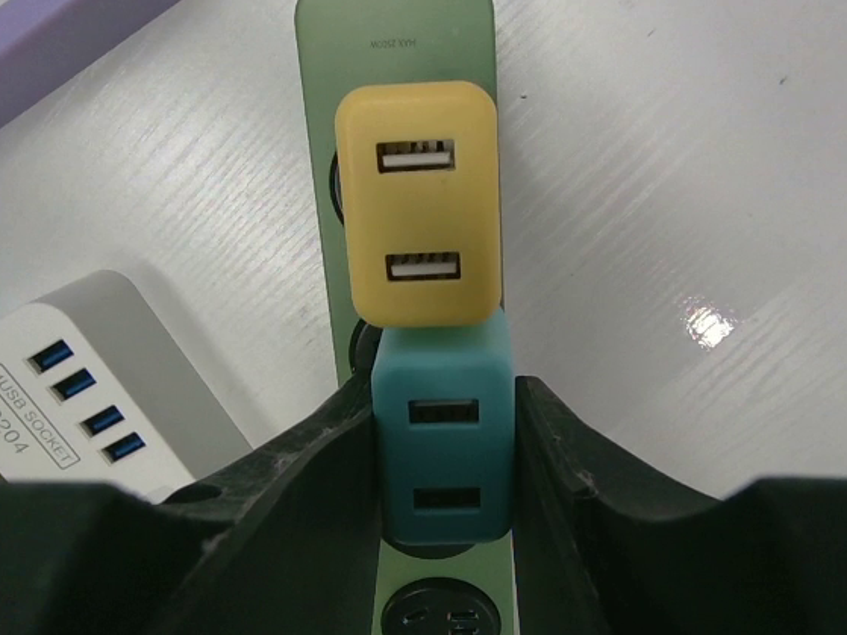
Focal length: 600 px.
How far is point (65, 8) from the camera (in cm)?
13.2
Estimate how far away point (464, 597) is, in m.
0.177
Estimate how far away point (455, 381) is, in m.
0.104
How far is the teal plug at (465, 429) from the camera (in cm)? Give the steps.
True span ≈ 2.5 cm
Opposite edges: (379, 438), (514, 425)
Apparent span = √((514 - 379)² + (438 - 425)²) = 136 px
Distance = focal length · true span / apparent span = 600 · 2.5 / 136 = 11.0 cm
